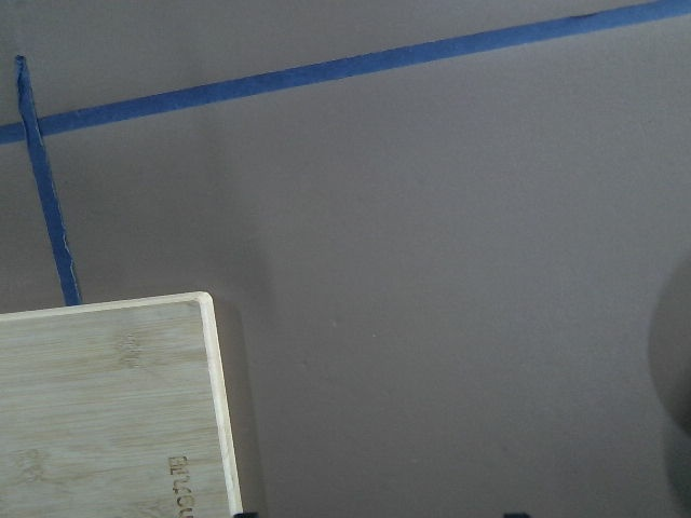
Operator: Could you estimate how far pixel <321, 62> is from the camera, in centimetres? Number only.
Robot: 27.0
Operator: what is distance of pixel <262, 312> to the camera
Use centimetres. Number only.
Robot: 28.3
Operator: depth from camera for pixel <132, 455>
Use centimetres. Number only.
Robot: 27.1
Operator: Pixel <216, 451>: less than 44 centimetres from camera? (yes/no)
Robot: yes
